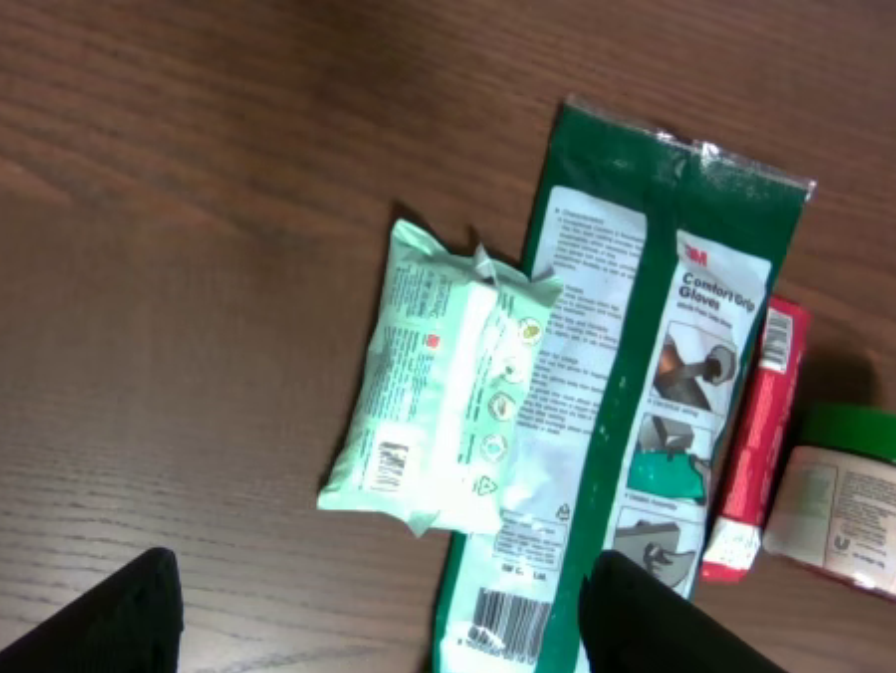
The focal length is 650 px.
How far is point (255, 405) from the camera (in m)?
0.290
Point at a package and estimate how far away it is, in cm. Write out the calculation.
Pixel: (454, 347)
Opposite edges: (406, 521), (481, 249)
Size in pixels = √((481 − 406)² + (521 − 249)²) = 282 px
True size ≈ 12.6 cm
Distance = focal length × true size / size in pixels = 650 × 12.6 / 282 = 29.0 cm
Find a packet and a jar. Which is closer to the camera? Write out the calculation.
Packet: pixel (733, 548), depth ≈ 34.1 cm
Jar: pixel (875, 464), depth ≈ 30.2 cm
Depths: 30.2 < 34.1
Answer: jar
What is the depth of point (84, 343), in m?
0.273
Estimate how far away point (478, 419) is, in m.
0.289
